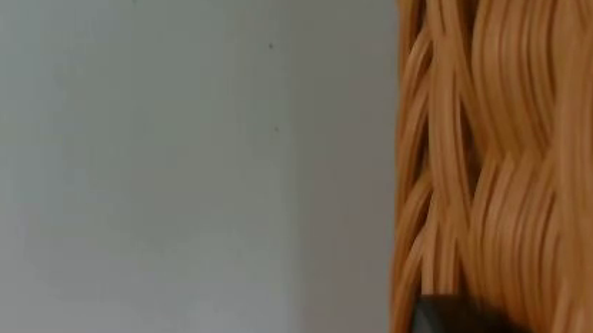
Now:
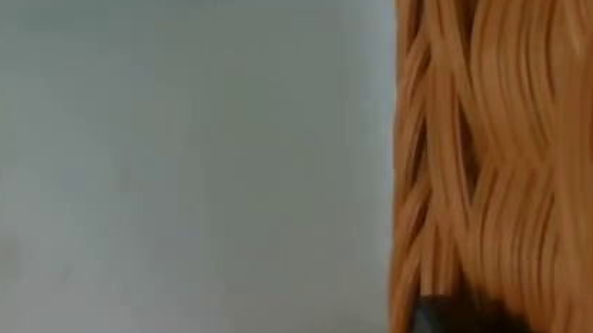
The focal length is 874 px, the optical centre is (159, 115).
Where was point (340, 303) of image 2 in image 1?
out of view
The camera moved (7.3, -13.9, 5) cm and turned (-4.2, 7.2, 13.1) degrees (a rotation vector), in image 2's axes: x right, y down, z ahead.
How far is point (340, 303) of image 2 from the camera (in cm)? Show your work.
In image 1: out of view, so can't triangulate
Depth by eye: about 30.6 cm
